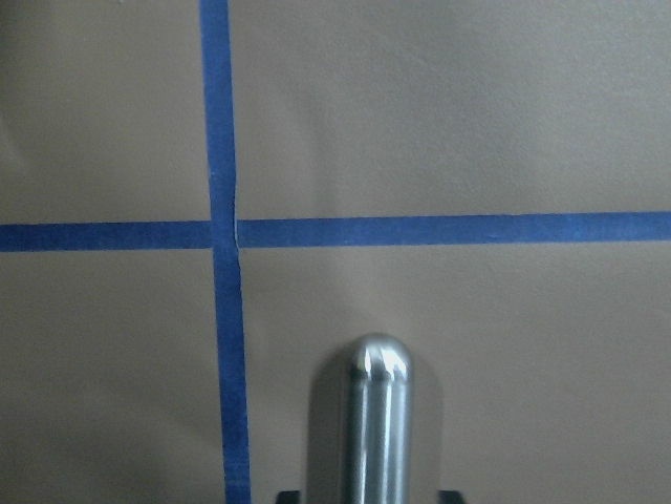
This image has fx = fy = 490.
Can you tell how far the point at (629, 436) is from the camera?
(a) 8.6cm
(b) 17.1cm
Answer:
(b)
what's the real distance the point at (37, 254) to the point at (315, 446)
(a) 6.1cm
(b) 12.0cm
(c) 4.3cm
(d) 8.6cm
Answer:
(b)
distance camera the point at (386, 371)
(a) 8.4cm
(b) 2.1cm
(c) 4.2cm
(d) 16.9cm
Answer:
(d)
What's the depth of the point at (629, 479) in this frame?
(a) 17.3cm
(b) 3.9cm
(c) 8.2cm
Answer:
(a)
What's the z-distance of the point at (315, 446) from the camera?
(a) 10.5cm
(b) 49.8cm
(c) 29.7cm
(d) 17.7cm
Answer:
(d)
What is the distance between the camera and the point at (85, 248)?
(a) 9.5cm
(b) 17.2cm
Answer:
(b)
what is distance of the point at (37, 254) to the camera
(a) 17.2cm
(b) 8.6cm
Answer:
(a)
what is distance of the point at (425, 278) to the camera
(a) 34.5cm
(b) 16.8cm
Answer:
(b)
